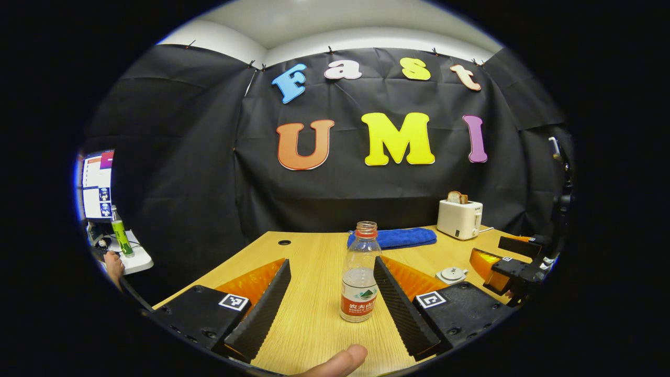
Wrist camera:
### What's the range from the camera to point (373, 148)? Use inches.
The distance between the lens and point (373, 148) is 27.1in.

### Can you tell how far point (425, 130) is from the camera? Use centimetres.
Seen from the camera, point (425, 130) lies at a depth of 65.4cm.

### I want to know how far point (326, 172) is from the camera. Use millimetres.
The camera is separated from point (326, 172) by 727mm.

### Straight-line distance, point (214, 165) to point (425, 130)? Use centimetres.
The actual distance between point (214, 165) and point (425, 130) is close to 102.4cm.

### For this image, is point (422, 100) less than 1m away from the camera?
Yes

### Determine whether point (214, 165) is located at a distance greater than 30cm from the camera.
Yes

